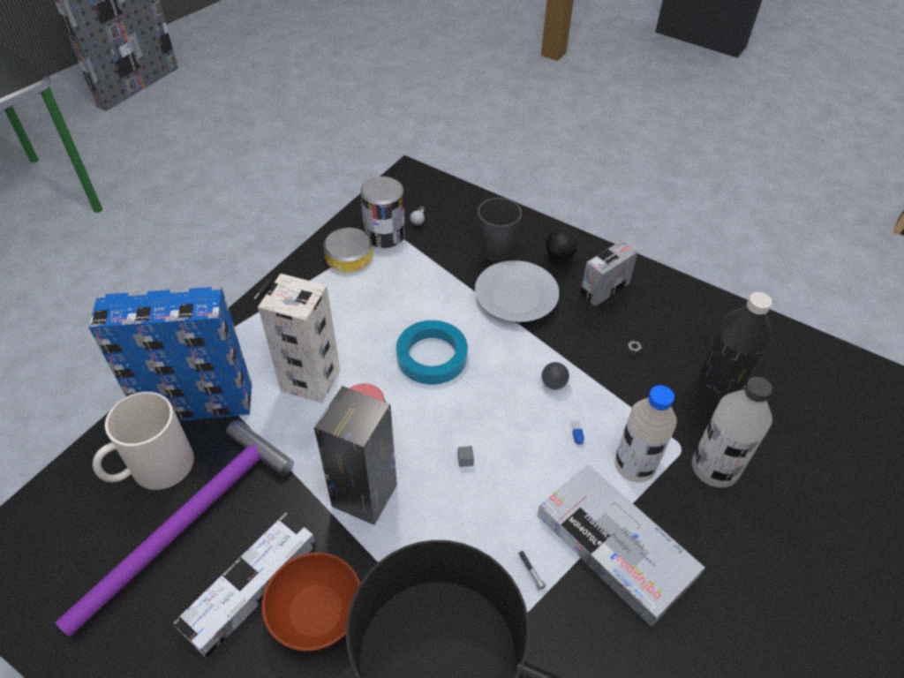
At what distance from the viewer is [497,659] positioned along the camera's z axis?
91.0cm

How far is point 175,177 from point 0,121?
75.4 cm

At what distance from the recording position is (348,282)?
4.315 ft

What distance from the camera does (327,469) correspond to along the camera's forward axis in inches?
37.67

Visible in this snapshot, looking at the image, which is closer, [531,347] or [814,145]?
[531,347]

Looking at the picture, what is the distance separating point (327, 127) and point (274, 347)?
1802mm

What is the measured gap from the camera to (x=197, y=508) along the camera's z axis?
1012mm

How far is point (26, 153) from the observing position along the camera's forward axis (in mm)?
2515

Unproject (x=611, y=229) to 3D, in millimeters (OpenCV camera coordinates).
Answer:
(499, -341, 2372)

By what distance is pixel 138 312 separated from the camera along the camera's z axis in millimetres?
972

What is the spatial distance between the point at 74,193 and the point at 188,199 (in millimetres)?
371

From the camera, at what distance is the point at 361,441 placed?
87.7 centimetres

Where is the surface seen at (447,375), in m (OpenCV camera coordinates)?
(-0.007, 0.056, 1.168)

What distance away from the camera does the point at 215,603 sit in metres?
0.919

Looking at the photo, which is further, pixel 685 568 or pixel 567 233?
pixel 567 233

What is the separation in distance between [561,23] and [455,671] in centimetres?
258.2
